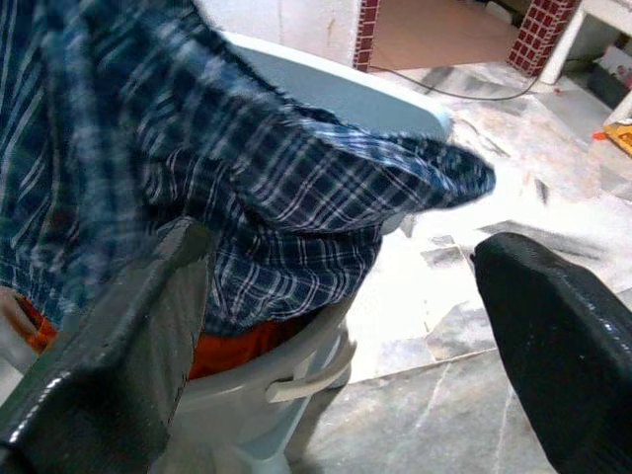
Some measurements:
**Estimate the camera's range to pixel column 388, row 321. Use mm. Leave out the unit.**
1001

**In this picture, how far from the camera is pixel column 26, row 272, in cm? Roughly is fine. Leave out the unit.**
22

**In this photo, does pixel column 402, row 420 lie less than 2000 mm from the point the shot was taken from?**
Yes.

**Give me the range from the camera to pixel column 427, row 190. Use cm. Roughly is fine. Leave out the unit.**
22

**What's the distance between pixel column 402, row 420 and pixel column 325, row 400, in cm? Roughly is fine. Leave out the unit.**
17

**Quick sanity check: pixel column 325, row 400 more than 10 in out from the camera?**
Yes.

